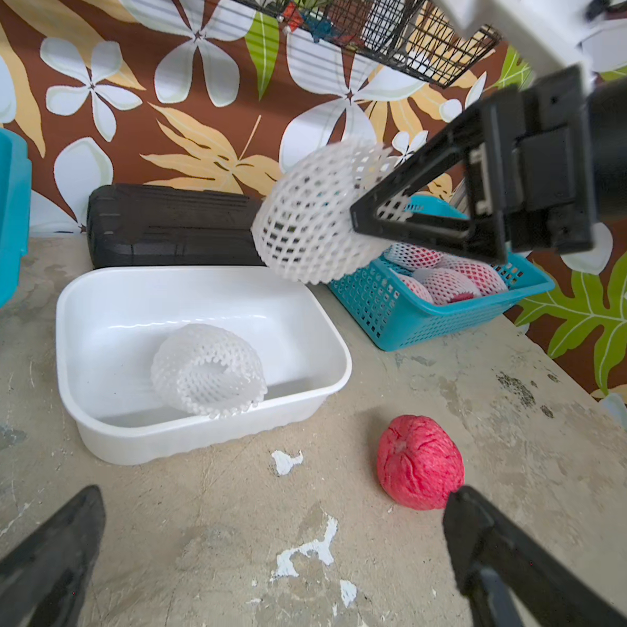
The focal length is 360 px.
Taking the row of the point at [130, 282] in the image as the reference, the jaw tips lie below it.
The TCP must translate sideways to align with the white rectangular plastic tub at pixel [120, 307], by 15.2 cm to the left.
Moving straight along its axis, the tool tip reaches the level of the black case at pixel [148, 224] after 32.1 cm.
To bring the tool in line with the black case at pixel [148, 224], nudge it left.
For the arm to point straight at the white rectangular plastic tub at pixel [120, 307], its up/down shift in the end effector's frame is 6.7 cm down.
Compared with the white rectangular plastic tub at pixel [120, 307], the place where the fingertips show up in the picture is lower.
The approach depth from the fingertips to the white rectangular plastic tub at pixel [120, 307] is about 24.3 cm.
